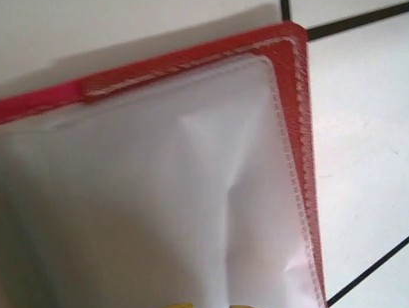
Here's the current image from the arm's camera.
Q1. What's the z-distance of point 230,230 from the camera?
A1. ~9.8 cm

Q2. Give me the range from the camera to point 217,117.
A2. ~8.8 cm

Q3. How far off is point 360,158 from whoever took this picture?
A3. ~14.2 cm

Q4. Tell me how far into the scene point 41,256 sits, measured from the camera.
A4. ~7.4 cm

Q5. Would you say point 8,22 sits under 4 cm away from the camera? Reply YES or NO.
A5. NO

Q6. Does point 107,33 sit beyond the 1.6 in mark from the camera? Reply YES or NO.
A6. YES

